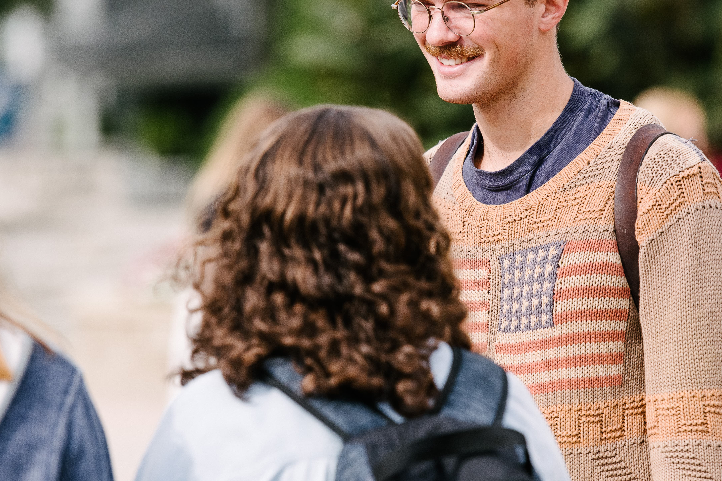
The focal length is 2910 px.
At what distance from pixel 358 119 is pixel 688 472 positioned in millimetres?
973

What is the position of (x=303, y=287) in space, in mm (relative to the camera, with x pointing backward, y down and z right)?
(-3798, 62, -74)

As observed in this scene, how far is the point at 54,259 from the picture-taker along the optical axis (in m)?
53.4

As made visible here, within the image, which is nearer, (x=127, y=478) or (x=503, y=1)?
(x=503, y=1)

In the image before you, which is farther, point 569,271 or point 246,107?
point 246,107

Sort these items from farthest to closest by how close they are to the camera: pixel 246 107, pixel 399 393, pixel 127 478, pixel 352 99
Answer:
pixel 352 99 > pixel 127 478 > pixel 246 107 > pixel 399 393

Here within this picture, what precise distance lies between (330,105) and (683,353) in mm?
903

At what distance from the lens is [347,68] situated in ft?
97.6

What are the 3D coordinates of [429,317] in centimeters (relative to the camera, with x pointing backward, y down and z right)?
(-389, 10, 9)

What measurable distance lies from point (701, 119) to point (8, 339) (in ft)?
37.7

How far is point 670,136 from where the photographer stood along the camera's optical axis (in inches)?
194

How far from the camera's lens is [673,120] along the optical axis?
13.4 m

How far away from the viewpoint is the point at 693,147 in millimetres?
4895

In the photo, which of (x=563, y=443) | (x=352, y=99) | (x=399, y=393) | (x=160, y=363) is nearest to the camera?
(x=399, y=393)

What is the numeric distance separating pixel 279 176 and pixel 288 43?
29793 millimetres

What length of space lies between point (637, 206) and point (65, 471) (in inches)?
45.7

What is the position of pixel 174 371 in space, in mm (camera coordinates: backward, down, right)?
(-4348, 195, -278)

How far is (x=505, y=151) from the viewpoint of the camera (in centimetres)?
522

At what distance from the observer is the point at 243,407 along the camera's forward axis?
3.77 m

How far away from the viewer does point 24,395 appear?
4062mm

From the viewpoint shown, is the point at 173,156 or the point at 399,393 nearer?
the point at 399,393

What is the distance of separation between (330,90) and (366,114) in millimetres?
26728

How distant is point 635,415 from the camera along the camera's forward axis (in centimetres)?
483
